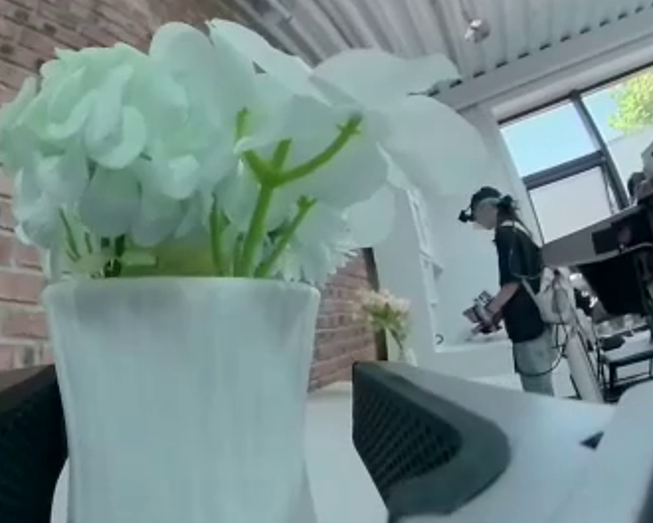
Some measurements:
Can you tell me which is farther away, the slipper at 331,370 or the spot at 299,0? I'd need a view that shows the slipper, and this one doesn't.
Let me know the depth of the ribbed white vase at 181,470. 2.0 inches
